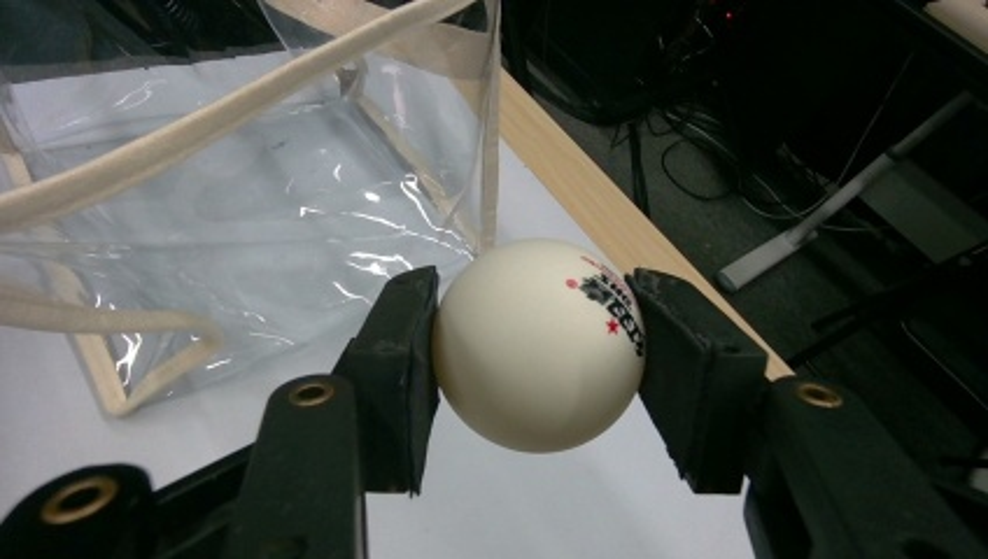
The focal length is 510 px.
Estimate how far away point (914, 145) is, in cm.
121.4
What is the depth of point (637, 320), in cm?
8.7
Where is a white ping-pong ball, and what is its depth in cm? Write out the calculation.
Location: (537, 329)
Endpoints: (539, 241), (539, 450)
Apparent span = 450 − 241 = 209 px
Actual span ≈ 3.6 cm
Depth = focal length × actual span ÷ apparent span = 510 × 3.6 ÷ 209 = 8.8 cm
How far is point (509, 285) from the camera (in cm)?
8.5
